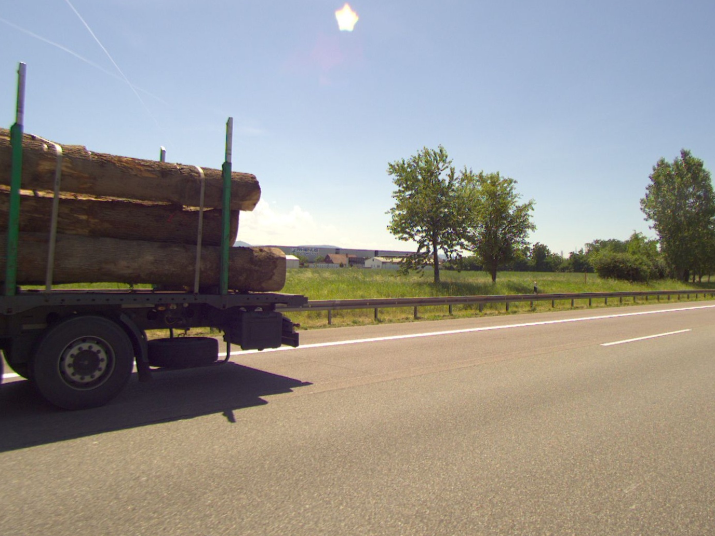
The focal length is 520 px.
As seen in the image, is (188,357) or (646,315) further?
(646,315)

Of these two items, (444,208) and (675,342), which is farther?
(444,208)

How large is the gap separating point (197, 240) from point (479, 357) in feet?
17.4

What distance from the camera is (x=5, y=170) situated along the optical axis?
5.32 metres

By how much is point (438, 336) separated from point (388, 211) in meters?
14.7

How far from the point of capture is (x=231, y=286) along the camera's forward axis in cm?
689

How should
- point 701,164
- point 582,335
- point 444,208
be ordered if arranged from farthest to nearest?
point 701,164 → point 444,208 → point 582,335

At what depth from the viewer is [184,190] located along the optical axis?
6577 millimetres

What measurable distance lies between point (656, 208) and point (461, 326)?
5021 cm

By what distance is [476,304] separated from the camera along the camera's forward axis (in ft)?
74.0

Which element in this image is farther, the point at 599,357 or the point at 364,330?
the point at 364,330

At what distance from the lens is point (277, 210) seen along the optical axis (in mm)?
7799

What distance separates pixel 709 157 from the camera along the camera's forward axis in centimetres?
5113

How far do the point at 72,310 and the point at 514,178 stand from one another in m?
30.7

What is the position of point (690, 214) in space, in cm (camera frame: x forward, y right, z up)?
(5398, 3450, 536)

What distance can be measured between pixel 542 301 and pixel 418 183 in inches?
357

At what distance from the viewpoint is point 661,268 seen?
51.8 m

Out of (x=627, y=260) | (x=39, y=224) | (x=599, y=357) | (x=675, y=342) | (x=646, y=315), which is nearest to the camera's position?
(x=39, y=224)

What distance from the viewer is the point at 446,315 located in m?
18.7

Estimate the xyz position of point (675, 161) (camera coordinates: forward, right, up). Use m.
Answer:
(52.88, 32.19, 10.39)

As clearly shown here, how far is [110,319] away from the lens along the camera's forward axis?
5.99 meters

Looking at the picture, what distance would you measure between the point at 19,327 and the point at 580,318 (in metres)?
17.4

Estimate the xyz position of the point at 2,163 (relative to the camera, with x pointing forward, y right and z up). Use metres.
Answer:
(5.23, -3.62, 1.02)
